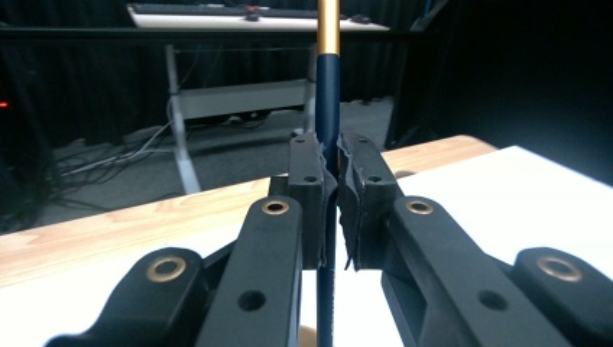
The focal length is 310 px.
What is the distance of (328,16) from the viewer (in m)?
0.101

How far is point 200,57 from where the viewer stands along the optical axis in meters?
1.751

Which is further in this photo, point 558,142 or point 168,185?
point 168,185

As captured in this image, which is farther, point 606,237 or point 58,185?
point 58,185

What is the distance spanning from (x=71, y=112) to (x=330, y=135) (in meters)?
1.979

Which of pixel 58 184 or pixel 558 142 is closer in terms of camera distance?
pixel 558 142

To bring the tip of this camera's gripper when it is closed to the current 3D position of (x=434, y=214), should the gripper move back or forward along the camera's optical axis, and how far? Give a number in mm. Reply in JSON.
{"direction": "back", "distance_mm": 40}

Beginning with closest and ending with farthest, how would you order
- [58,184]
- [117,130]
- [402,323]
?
[402,323]
[58,184]
[117,130]

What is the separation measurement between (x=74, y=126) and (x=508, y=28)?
2025 mm

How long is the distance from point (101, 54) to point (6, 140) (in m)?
0.637

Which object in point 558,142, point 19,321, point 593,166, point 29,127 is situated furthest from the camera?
point 29,127

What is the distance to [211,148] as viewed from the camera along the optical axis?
1.909 metres

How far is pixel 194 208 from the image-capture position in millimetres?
383

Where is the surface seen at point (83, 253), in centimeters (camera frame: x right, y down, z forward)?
(-22.4, 8.0, 31.2)

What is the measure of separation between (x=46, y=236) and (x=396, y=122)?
4.651ft

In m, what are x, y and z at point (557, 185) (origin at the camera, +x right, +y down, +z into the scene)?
(0.376, 0.018, 0.467)

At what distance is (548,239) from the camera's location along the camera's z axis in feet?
1.177

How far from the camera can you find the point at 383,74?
100.82 inches

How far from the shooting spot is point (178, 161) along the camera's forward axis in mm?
1714

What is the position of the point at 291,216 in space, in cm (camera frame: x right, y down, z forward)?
(-0.3, 1.0, 7.1)

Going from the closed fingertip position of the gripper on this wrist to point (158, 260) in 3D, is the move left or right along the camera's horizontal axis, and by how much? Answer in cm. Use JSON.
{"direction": "left", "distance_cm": 3.8}

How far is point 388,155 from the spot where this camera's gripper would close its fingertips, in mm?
451

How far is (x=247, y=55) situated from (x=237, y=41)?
91.6cm

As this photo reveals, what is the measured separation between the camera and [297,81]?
185.9 centimetres

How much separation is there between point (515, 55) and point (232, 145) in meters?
1.496

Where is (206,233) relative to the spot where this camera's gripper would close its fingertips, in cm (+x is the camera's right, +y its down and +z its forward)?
(-11.3, 6.0, 21.2)

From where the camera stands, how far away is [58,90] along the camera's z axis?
153.7cm
